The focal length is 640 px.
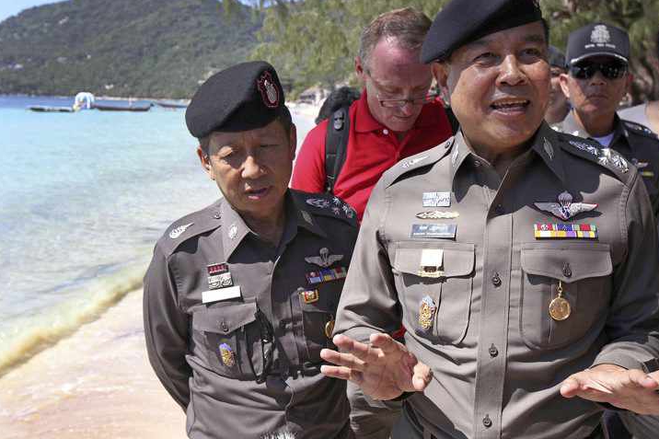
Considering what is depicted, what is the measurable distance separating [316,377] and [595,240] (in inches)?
36.5

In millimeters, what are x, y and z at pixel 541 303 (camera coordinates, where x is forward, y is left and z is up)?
(1493, -491, -194)

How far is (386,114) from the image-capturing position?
98.0 inches

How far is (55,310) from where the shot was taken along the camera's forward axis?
7.08 meters

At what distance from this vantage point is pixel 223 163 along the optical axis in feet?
6.48

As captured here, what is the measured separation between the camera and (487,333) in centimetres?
151

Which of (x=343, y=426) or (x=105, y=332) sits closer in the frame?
(x=343, y=426)

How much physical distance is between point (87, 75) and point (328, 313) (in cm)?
8061

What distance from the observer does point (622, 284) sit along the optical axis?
1.52m

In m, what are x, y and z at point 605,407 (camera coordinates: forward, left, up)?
(1.47, -0.63, -0.43)

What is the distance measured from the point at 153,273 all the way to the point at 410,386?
3.01 ft

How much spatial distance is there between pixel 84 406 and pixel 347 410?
2815 millimetres

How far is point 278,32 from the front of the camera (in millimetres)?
10443

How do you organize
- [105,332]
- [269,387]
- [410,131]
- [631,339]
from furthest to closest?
[105,332] → [410,131] → [269,387] → [631,339]

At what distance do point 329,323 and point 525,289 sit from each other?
0.70m

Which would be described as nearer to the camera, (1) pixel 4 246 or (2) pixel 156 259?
(2) pixel 156 259

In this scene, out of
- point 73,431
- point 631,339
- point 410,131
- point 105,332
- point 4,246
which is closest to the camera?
point 631,339

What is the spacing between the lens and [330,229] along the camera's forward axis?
2.15m

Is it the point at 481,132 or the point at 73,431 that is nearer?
the point at 481,132

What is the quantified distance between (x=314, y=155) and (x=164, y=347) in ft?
3.26

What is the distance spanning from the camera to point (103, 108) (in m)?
74.3

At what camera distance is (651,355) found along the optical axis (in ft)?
4.66

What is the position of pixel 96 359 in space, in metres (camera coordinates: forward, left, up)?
(5.18, 1.86, -1.11)
